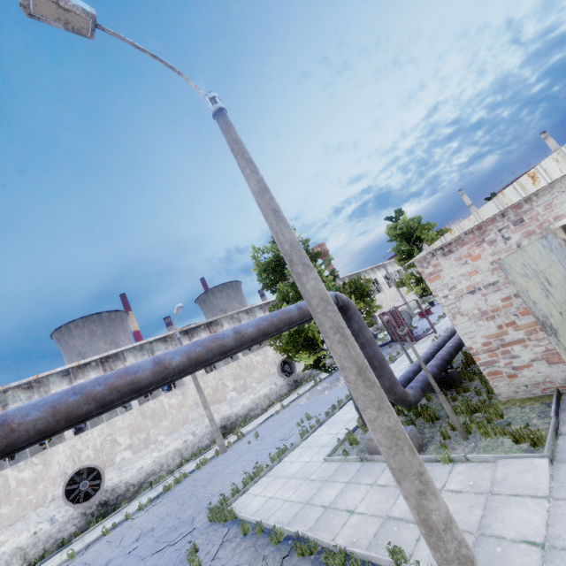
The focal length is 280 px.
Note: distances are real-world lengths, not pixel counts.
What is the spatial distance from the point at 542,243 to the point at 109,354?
25184 millimetres

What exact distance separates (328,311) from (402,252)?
19.8 metres

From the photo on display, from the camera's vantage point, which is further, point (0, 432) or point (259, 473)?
point (259, 473)

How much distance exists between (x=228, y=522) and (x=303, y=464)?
3.24 meters

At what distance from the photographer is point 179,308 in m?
19.6

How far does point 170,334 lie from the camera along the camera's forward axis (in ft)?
81.9

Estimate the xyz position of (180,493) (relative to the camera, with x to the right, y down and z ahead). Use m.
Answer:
(-5.50, 11.37, 15.25)

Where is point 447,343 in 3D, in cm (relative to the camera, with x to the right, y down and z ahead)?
(746, 276, 1288)

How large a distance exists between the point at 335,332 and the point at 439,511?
252 centimetres

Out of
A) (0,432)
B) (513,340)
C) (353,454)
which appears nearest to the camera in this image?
(0,432)

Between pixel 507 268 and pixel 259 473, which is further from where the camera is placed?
pixel 259 473

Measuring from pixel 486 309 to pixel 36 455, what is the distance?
986 inches

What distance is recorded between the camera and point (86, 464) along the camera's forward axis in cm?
1792

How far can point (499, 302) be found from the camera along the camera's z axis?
823cm

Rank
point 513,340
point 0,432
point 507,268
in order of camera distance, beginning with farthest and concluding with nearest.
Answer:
point 513,340 → point 507,268 → point 0,432

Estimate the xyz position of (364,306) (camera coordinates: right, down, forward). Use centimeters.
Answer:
(329, 94, 1139)

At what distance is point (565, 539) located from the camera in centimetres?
423

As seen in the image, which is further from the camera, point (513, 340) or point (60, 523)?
point (60, 523)

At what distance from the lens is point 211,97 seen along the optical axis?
5078 millimetres

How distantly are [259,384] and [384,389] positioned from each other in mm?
20428

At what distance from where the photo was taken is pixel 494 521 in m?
5.05

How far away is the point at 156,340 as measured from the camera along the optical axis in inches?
957

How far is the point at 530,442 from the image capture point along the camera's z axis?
624cm
